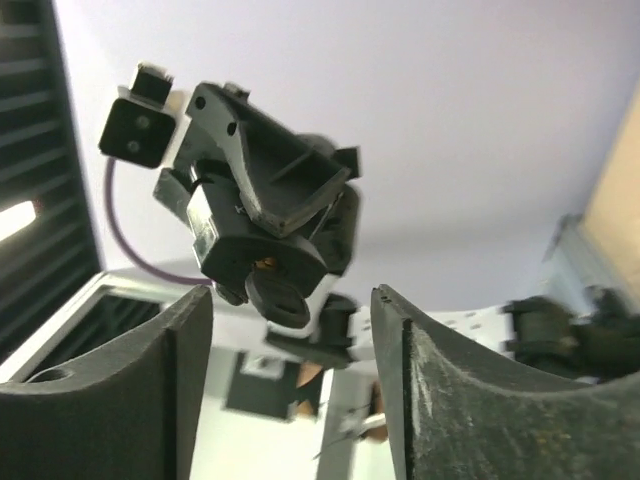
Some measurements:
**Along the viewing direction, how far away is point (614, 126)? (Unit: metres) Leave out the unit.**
0.669

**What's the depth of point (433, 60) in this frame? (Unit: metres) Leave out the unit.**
0.665

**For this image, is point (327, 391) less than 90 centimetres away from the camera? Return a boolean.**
False

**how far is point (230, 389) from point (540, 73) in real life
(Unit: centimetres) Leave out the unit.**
116.3

